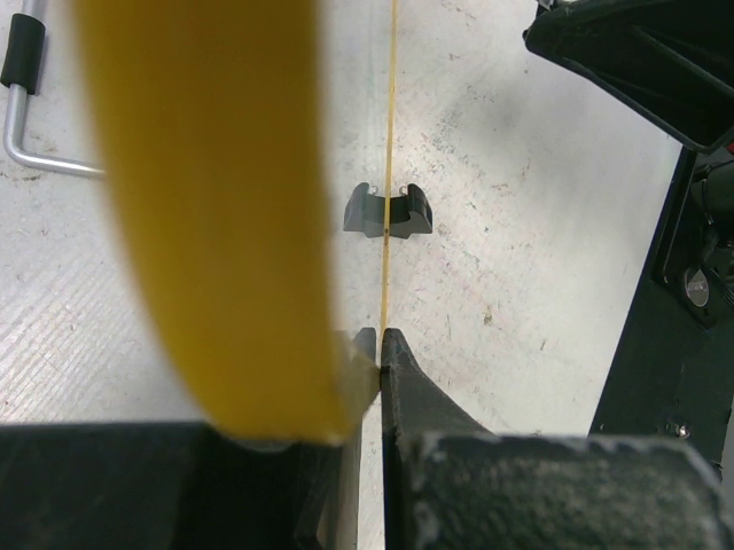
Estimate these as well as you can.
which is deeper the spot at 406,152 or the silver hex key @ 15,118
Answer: the spot at 406,152
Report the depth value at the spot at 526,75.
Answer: 31.5 centimeters
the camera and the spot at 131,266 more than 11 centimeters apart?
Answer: yes
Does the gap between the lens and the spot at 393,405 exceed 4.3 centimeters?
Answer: yes
